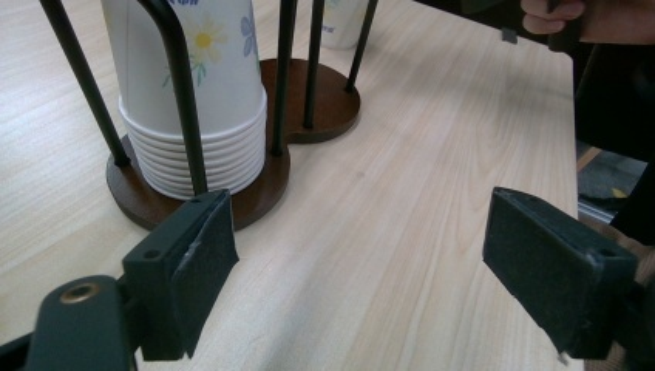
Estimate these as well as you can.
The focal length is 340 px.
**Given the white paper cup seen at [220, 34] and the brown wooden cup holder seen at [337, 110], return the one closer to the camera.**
The white paper cup.

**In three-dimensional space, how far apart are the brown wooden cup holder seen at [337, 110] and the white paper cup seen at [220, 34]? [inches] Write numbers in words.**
Six inches.

